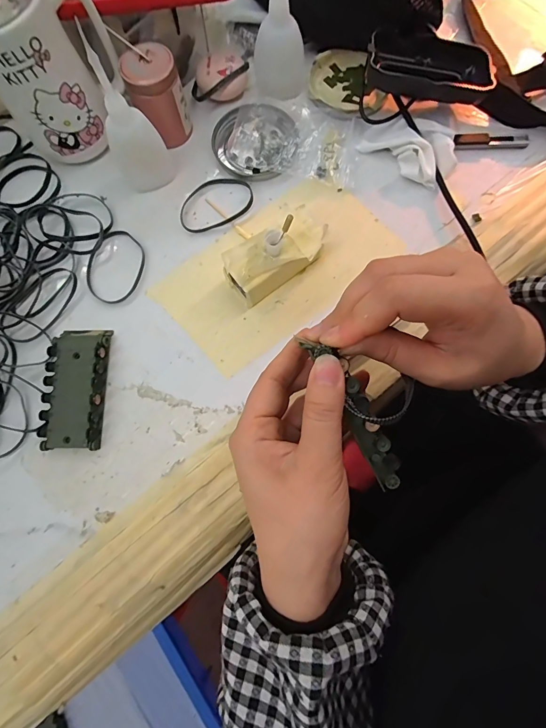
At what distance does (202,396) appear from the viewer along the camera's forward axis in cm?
29.4

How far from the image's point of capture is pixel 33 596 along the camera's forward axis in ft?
0.869

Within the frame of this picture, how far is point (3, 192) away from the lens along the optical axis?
1.103ft

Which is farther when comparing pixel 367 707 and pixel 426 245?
pixel 426 245

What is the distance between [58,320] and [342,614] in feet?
0.983

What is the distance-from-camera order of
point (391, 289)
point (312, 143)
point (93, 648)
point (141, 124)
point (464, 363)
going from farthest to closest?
point (312, 143), point (141, 124), point (93, 648), point (464, 363), point (391, 289)

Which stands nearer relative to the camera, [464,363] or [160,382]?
[464,363]

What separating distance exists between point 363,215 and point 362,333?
19.2 cm

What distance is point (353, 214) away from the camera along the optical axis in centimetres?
32.3

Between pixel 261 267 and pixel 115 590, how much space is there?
255mm

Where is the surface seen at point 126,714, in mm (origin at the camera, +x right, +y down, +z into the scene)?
(-193, 461, 486)

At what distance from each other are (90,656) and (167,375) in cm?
20.3

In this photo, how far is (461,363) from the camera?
190 mm

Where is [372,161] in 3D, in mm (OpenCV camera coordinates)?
(92, -187, 332)

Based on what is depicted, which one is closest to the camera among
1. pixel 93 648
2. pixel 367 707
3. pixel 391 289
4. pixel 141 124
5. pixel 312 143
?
pixel 391 289

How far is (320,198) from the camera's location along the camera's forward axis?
324 millimetres

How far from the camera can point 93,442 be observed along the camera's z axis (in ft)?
0.922

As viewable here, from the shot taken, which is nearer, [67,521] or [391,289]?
[391,289]

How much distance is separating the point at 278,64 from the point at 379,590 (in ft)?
1.387

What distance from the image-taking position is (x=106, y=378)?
0.300 metres

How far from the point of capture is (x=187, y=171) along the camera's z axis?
340mm

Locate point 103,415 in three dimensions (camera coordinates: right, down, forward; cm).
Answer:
(-13.6, 4.1, 29.3)

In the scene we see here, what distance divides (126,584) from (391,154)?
0.414 meters
